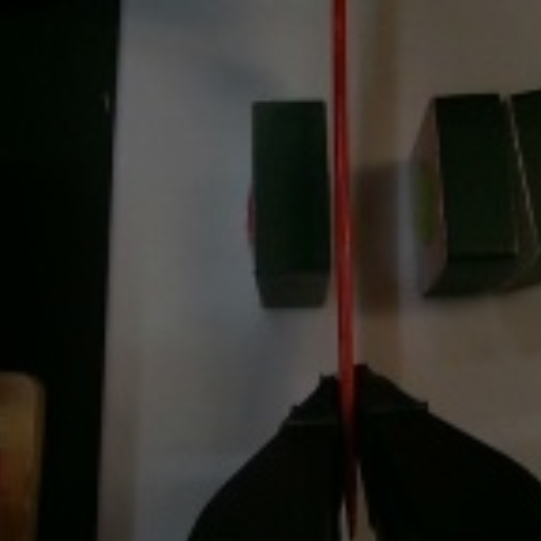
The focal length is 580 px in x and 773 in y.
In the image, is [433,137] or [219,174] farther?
[219,174]

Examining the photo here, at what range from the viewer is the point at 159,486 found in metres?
0.157

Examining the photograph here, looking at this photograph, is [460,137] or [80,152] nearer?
[460,137]

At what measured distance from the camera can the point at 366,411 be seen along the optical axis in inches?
4.50

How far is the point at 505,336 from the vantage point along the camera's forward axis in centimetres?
15.6

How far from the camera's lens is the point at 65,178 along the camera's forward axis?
17.9cm

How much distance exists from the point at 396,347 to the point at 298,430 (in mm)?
60

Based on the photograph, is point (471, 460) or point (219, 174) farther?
point (219, 174)

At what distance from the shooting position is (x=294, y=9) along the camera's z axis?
18.5cm

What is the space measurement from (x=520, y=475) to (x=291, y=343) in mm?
85

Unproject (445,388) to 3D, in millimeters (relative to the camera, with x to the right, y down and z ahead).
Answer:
(48, 24, 155)

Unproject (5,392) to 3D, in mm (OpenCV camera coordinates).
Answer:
(-71, 25, 163)

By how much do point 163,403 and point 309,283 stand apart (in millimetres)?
50

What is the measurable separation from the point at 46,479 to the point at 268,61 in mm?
109

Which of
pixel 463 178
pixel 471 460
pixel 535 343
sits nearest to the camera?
pixel 471 460

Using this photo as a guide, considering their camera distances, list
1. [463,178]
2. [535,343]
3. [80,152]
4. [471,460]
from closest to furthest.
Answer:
[471,460] → [463,178] → [535,343] → [80,152]

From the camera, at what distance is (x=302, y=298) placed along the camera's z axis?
6.06 inches

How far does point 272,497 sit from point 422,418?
0.035 m

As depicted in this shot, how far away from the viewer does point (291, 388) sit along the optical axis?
0.159 metres

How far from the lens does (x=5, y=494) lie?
0.156 m

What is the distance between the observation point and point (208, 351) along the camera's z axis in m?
0.164

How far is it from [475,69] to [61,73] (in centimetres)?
12.7

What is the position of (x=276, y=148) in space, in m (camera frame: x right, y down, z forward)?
(0.002, -0.021, 0.139)
